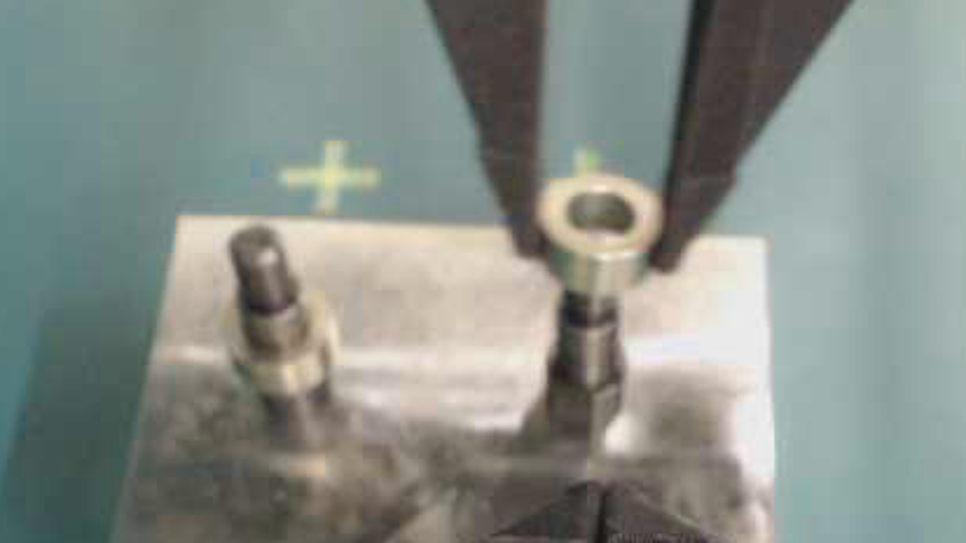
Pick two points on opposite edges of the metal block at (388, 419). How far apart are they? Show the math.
Physical span ≈ 14.5 cm
Edge pixels: (140, 412), (772, 430)
Span in pixels = √((772 - 140)² + (430 - 412)²) = 632 px
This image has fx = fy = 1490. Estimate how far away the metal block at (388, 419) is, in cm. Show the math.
Depth = focal length · physical span / span in pixels = 1490 · 14.5 / 632 = 34.2 cm
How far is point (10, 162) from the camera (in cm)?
40.2
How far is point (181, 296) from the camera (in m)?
0.354
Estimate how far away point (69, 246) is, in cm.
38.9
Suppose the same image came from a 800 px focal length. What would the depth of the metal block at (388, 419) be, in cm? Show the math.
Depth = focal length · physical span / span in pixels = 800 · 14.5 / 632 = 18.4 cm
